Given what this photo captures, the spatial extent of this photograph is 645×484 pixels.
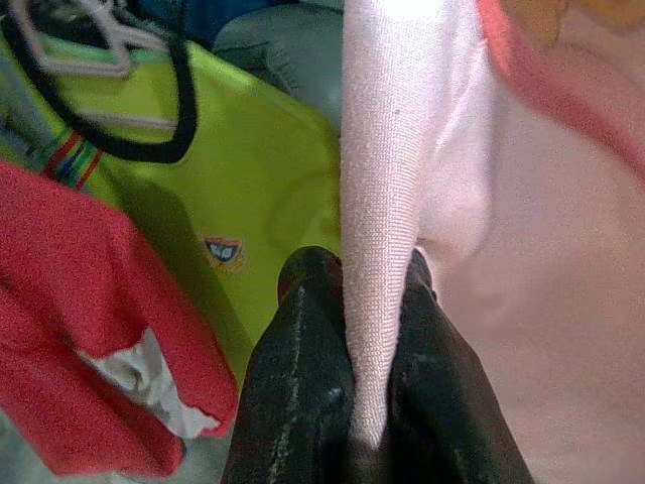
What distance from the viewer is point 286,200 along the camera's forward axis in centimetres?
33.4

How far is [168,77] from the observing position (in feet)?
0.94

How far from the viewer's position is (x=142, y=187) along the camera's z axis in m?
0.35

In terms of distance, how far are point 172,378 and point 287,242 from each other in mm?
181

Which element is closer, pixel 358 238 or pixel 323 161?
pixel 358 238

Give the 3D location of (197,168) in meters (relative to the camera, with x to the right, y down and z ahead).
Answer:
(-0.104, -0.057, 0.328)

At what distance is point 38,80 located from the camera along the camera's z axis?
0.992 ft

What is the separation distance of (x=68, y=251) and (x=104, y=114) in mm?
108

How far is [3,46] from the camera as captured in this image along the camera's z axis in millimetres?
290

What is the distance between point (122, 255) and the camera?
0.978ft

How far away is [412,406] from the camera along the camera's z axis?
0.06m

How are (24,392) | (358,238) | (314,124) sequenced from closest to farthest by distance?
(358,238), (314,124), (24,392)

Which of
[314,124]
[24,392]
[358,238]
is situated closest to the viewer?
[358,238]

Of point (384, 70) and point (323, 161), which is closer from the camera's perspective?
point (384, 70)

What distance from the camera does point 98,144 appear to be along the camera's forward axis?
327 millimetres

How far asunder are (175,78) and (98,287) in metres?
0.17

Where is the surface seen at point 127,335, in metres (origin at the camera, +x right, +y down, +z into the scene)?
(-0.178, 0.085, 0.363)

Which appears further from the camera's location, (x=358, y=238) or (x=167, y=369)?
(x=167, y=369)

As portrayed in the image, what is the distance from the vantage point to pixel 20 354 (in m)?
0.34

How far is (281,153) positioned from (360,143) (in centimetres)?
25.3

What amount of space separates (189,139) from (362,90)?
0.905 ft

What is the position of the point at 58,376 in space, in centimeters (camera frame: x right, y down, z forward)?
(-24.1, 12.3, 36.5)

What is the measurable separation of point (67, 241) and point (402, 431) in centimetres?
30.8
